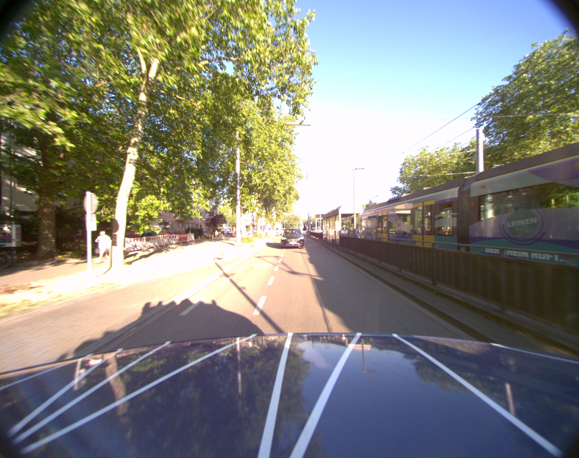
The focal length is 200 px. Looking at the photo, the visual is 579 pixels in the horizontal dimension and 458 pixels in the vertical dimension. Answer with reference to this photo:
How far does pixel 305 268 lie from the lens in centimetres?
842

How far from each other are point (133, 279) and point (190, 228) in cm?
2841

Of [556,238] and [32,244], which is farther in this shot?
[32,244]

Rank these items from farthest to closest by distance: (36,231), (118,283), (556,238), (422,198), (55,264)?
(36,231) → (55,264) → (422,198) → (118,283) → (556,238)

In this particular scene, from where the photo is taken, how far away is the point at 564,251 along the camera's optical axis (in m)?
4.20

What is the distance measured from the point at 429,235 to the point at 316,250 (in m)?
8.08

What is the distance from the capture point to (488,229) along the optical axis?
231 inches

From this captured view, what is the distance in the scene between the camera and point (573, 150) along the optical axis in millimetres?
4222

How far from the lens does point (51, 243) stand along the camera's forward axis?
441 inches

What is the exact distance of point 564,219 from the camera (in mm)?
4187

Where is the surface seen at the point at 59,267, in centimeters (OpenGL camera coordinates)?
(-1113, -173, -980)

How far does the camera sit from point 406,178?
4606 cm

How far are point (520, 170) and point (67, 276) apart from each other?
1523 centimetres

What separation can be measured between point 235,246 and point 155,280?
41.0ft

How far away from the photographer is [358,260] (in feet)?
29.9

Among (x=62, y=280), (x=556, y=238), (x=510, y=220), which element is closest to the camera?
(x=556, y=238)

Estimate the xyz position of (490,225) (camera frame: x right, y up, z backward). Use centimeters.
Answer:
(570, 16, -580)

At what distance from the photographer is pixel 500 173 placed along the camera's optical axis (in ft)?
18.7

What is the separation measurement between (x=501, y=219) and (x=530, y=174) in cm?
121

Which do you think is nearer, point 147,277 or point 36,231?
point 147,277

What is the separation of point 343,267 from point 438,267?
4515mm

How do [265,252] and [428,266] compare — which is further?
[265,252]

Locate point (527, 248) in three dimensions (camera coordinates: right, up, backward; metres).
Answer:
(5.66, -0.40, -4.86)
